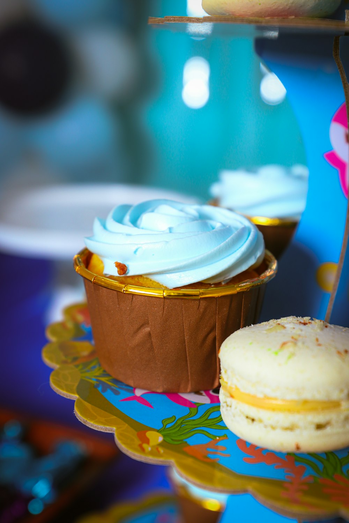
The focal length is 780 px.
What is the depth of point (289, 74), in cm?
31.7
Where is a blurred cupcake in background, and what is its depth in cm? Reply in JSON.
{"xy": [266, 199], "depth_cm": 36.6}
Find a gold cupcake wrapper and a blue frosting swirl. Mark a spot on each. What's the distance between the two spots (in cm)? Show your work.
Gold cupcake wrapper: at (176, 292), depth ≈ 26.4 cm
Blue frosting swirl: at (177, 242), depth ≈ 26.9 cm
Offset across the image ≈ 1.7 cm
Depth offset = 26.9 − 26.4 = 0.5 cm
Straight-line distance = √(offset across the image² + depth offset²) = √(1.7² + 0.5²) = 1.8 cm
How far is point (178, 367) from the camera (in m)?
0.28
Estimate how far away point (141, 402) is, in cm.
27.4
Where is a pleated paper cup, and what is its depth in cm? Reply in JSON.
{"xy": [168, 327], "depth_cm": 27.2}
